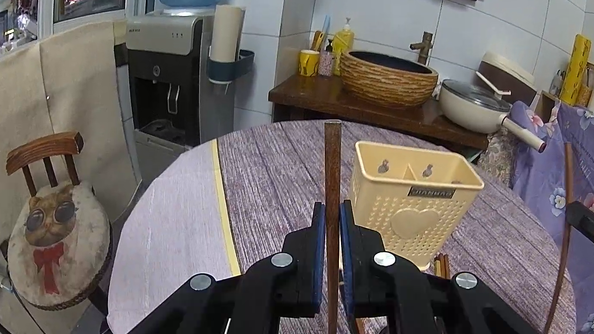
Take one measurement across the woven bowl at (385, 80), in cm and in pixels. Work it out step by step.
True size ≈ 34.0 cm
Opposite edges: (340, 68), (432, 92)
Size in pixels = √((432 - 340)² + (92 - 68)²) = 95 px
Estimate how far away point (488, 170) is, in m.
0.83
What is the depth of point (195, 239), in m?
0.30
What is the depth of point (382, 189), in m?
0.24
